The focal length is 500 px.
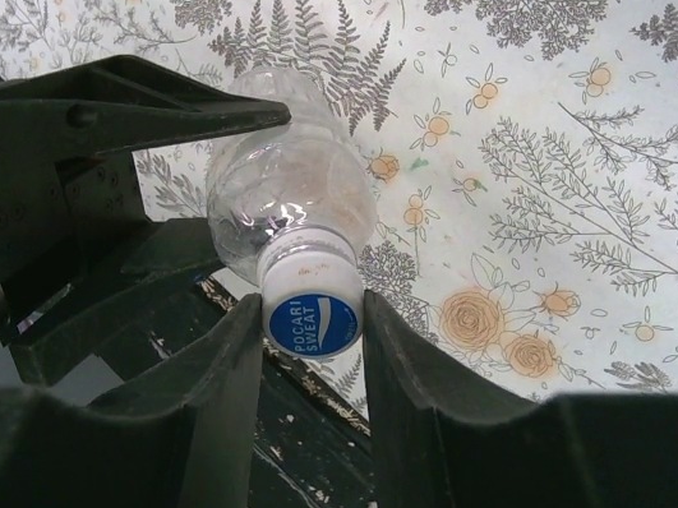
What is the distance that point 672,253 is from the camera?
0.938 feet

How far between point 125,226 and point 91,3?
0.30 metres

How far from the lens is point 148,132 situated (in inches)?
6.86

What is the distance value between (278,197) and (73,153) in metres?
0.07

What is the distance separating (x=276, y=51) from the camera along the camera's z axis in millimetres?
361

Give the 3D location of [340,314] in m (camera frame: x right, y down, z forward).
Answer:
(0.000, 0.016, 0.136)

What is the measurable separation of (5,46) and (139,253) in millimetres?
403

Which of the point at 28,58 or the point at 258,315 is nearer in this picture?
the point at 258,315

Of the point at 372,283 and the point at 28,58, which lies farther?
the point at 28,58

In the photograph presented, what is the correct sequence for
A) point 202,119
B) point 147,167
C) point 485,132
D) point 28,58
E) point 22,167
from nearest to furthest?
point 22,167, point 202,119, point 485,132, point 147,167, point 28,58

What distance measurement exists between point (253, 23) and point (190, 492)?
14.36 inches

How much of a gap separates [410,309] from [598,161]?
14.7cm

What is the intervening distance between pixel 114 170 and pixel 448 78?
0.692 ft

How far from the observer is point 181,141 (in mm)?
182

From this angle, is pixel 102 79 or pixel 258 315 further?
pixel 102 79

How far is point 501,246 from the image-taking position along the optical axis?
31.9 centimetres

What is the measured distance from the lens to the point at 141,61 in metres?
0.21

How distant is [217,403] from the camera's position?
0.08m

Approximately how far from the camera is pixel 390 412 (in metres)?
0.10

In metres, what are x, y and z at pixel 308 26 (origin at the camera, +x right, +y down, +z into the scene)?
(-0.022, -0.161, 0.349)

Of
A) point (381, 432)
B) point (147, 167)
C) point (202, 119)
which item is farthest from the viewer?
point (147, 167)

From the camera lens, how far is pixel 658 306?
0.29 m

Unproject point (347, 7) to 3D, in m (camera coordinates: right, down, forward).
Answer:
(0.006, -0.169, 0.337)
